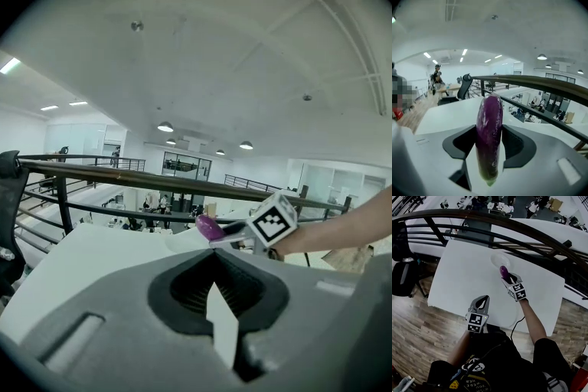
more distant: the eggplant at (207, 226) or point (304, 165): point (304, 165)
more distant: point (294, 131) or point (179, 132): point (179, 132)
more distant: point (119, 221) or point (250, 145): point (119, 221)
